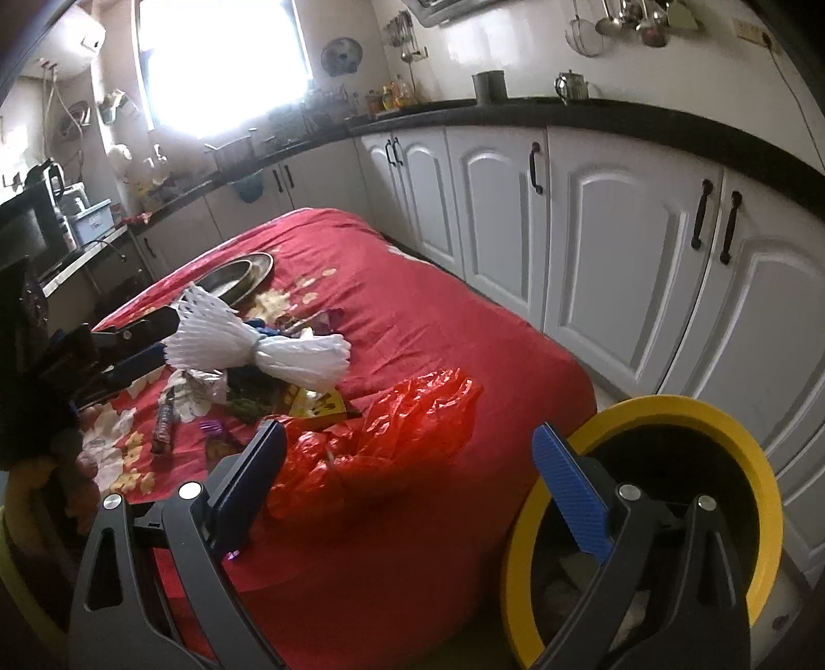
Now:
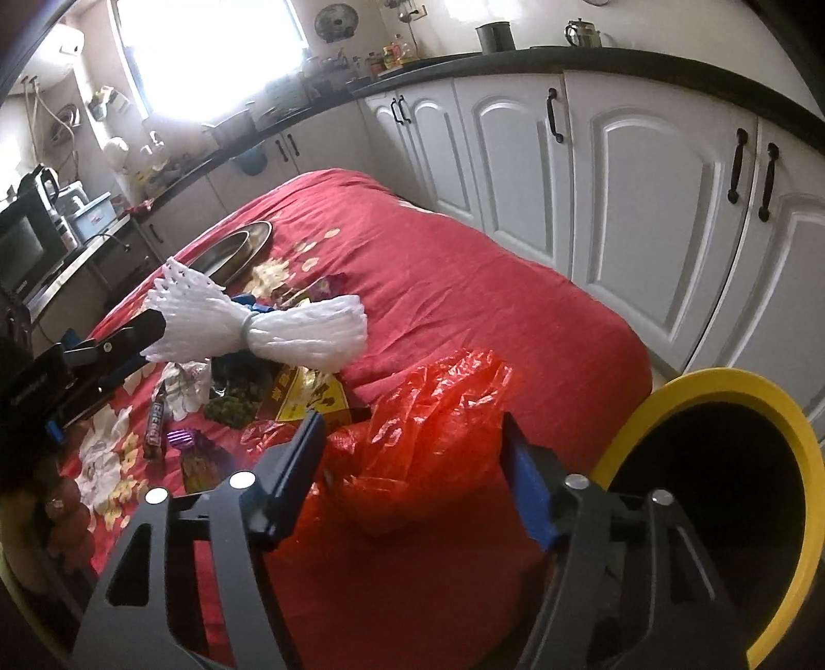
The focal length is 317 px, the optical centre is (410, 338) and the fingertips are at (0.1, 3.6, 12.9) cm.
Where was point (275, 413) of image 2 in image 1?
[287, 413]
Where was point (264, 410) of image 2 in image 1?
[278, 410]
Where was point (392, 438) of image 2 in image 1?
[382, 429]
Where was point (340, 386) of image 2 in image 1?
[340, 396]
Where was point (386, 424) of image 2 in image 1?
[378, 419]
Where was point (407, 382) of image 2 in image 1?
[394, 391]
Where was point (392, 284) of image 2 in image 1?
[380, 320]
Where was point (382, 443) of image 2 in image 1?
[374, 432]
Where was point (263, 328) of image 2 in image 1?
[267, 351]
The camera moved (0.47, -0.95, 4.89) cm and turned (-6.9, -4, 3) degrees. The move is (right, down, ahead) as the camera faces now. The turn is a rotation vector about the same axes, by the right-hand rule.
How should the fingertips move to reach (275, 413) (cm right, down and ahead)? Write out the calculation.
In image 1: (287, 413)
Lens distortion: small
With the camera's turn undone = (287, 413) rotated by (6.9, 4, -3) degrees = (317, 378)
Disparity in x = 317 - 275 = 42 px
Pixels from centre = 317 - 410 = -93 px
Depth = (focal length · move right - pixels from centre · move ahead) / disparity = (317 · 0.47 - (-93) · 4.89) / 42 = (148.99 - (-454.77)) / 42 = 603.76 / 42 = 14.4 cm
Right of the camera ≈ -6.7 cm
Down from the camera ≈ 3.7 cm
Offset = (right, down, depth) - fingertips = (-6.7, 3.7, 14.4) - (0.1, 3.6, 12.9) = (-6.8, 0.1, 1.5) cm
Between the fingers? no
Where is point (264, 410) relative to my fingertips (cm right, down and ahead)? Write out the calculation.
In image 1: (278, 410)
Lens distortion: small
With the camera's turn undone = (278, 410) rotated by (6.9, 4, -3) degrees = (308, 375)
Disparity in x = 308 - 264 = 44 px
Pixels from centre = 308 - 410 = -102 px
Depth = (focal length · move right - pixels from centre · move ahead) / disparity = (317 · 0.47 - (-102) · 4.89) / 44 = (148.99 - (-498.78)) / 44 = 647.77 / 44 = 14.7 cm
Right of the camera ≈ -7.5 cm
Down from the camera ≈ 3.7 cm
Offset = (right, down, depth) - fingertips = (-7.5, 3.7, 14.7) - (0.1, 3.6, 12.9) = (-7.6, 0.1, 1.8) cm
Between the fingers? no
